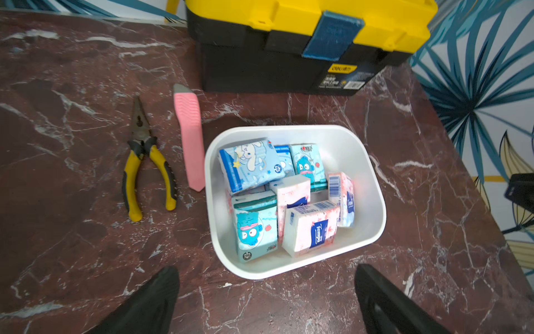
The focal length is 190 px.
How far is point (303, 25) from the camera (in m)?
0.220
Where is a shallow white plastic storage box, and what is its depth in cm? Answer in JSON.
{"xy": [343, 153], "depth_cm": 32.0}
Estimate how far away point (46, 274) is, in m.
0.190
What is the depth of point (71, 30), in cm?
27.6
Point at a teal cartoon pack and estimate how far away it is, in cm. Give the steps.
Location: (251, 164)
Endpoints: (223, 173), (277, 155)
Apparent size = √((277 - 223)² + (173 - 155)²) = 57 px
True size ≈ 7.4 cm
Distance = focal length · true size / apparent size = 190 · 7.4 / 57 = 24.7 cm
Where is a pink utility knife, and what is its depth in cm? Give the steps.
Location: (186, 101)
Endpoints: (183, 85), (201, 189)
Apparent size = √((201 - 183)² + (189 - 85)²) = 106 px
True size ≈ 15.4 cm
Distance = focal length · true size / apparent size = 190 · 15.4 / 106 = 27.6 cm
